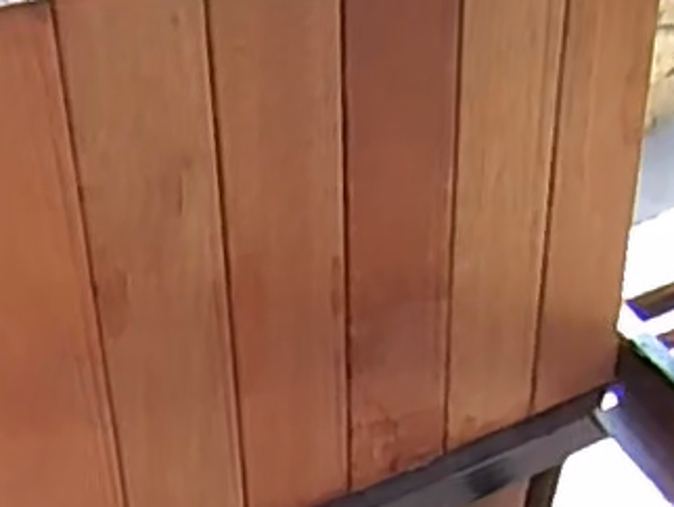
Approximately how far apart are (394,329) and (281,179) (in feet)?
0.446

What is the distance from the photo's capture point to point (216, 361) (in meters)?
0.601

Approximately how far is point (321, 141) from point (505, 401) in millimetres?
258

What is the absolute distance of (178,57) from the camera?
0.508m

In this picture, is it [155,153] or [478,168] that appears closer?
[155,153]

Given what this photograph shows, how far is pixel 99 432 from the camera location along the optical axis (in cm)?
58.7

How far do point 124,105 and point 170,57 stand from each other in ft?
0.095

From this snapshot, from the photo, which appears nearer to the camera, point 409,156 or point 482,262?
point 409,156

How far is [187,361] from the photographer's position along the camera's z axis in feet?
1.938

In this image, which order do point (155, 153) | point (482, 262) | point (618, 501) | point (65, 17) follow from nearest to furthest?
point (65, 17) → point (155, 153) → point (482, 262) → point (618, 501)

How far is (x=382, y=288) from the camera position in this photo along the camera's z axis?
2.083ft

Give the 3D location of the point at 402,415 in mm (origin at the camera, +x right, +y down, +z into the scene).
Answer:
(39, 95, 696)

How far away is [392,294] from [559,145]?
5.05 inches

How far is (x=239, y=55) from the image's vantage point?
51.9cm

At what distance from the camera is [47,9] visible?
0.469m

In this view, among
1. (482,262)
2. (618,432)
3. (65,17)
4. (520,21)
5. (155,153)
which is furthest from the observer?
(618,432)

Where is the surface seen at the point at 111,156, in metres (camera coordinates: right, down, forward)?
(-0.099, -0.043, 0.514)

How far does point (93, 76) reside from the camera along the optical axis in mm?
491

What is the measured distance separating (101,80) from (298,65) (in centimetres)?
9.3

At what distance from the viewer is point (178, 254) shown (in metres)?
0.559

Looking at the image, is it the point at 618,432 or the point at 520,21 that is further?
the point at 618,432

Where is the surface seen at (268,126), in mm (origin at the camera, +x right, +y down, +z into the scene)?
(-32, -59, 544)

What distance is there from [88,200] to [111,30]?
3.08 inches
